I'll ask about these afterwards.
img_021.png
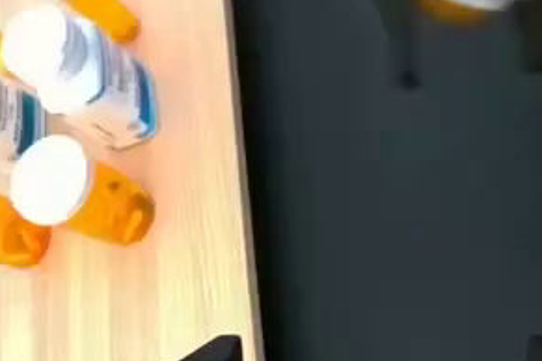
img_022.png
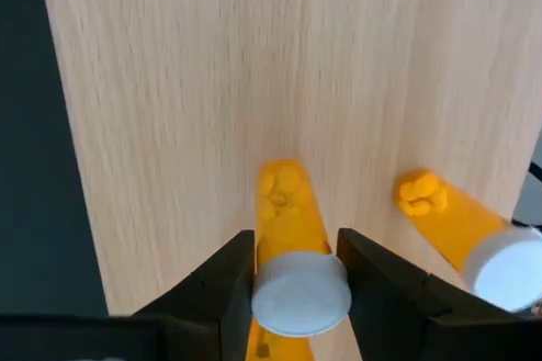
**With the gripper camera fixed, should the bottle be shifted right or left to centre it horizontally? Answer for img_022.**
left

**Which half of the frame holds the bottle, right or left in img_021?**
left

